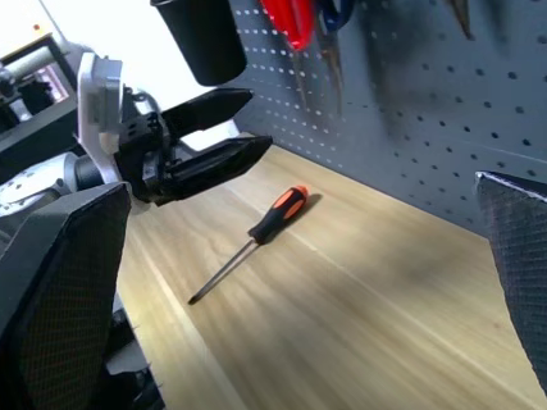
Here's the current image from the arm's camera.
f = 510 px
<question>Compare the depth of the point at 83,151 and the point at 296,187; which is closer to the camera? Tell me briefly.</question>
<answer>Looks like the point at 83,151.</answer>
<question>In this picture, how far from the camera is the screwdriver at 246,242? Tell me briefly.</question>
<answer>The camera is 581 millimeters from the screwdriver at 246,242.</answer>
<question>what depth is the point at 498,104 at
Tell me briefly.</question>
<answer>Roughly 318 millimeters from the viewpoint.</answer>
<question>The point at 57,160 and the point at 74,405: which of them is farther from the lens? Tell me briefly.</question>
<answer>The point at 57,160 is further.</answer>
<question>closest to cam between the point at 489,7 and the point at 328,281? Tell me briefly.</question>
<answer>Pretty sure it's the point at 489,7.</answer>
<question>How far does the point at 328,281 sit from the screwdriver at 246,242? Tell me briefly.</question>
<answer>It comes to 140 millimeters.</answer>
